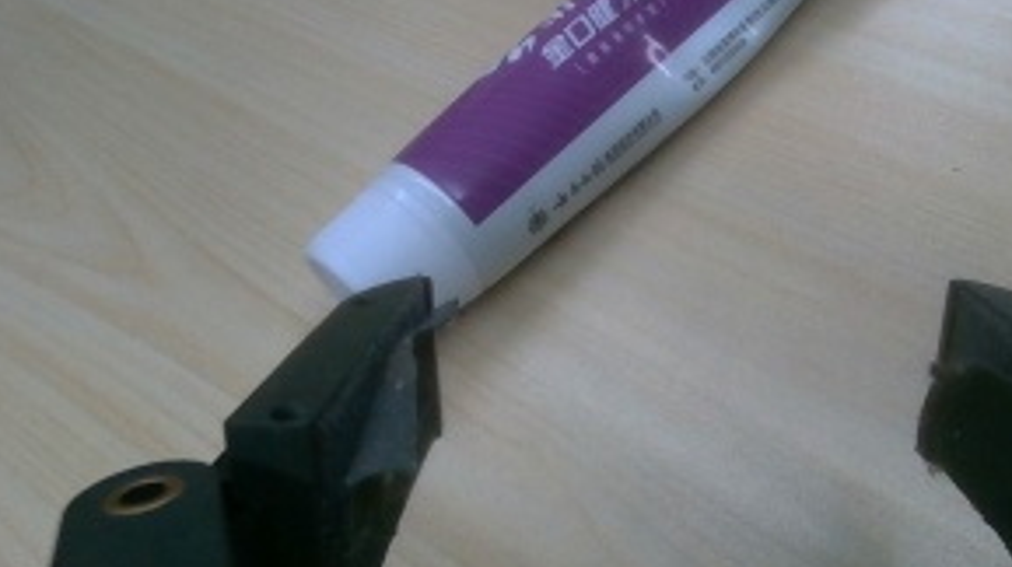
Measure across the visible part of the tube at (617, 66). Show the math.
True size ≈ 3.4 cm
Edges: (562, 4), (672, 127)
Size in the image = √((672 - 562)² + (127 - 4)²) = 165 px
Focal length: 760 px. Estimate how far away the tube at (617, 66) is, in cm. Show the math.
Distance from the camera = focal length · true size / size in the image = 760 · 3.4 / 165 = 15.7 cm
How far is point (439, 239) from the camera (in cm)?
13.3
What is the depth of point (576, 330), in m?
0.149
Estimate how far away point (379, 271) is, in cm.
13.0
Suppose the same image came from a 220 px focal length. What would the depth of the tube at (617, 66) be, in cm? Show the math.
Distance from the camera = focal length · true size / size in the image = 220 · 3.4 / 165 = 4.5 cm
